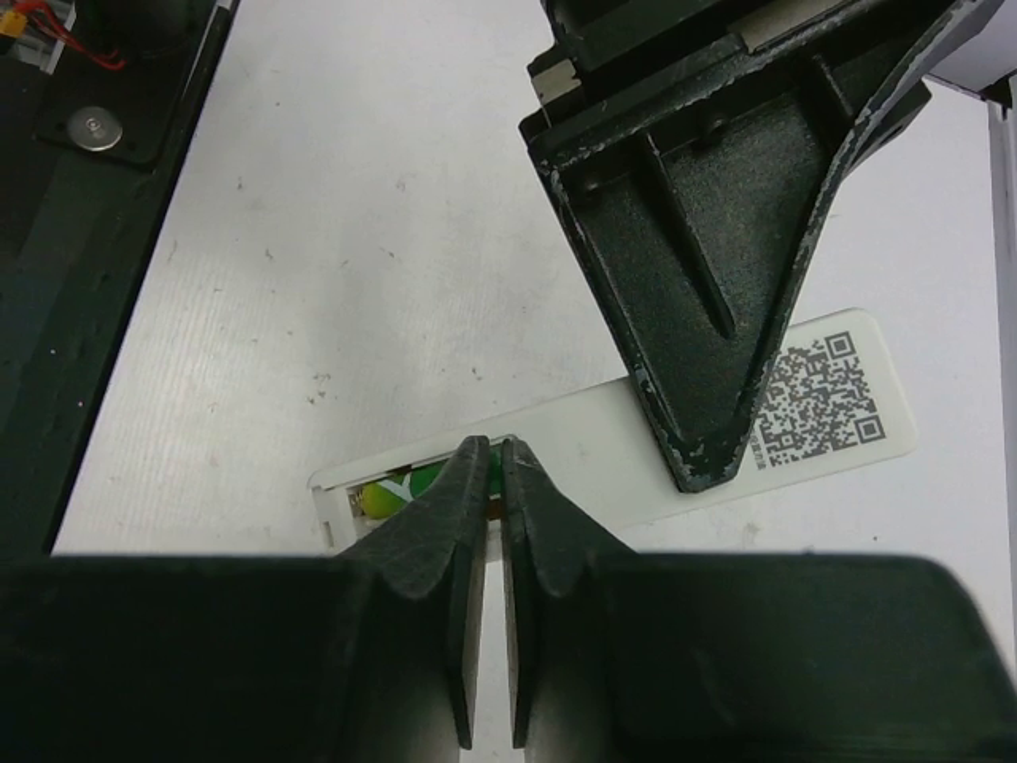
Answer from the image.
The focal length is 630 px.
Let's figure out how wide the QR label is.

That'd be about 0.024 metres.

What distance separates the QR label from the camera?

I'd say 0.140 metres.

